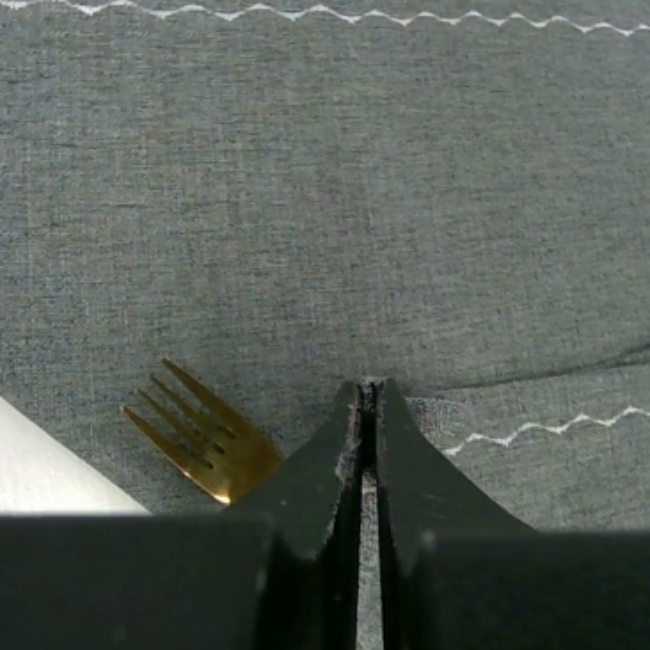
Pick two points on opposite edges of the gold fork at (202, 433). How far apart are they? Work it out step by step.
Actual size: about 2.3 cm
Edge pixels: (176, 465), (226, 405)
Size in pixels = sqrt((226 - 176)^2 + (465 - 405)^2) = 78 px
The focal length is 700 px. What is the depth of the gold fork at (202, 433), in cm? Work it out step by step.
Distance = focal length * actual size / size in pixels = 700 * 2.3 / 78 = 20.6 cm
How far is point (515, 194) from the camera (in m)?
0.274
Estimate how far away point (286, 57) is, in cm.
25.6
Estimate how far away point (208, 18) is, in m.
0.250
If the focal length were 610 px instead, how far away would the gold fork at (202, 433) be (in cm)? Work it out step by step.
Distance = focal length * actual size / size in pixels = 610 * 2.3 / 78 = 18.0 cm
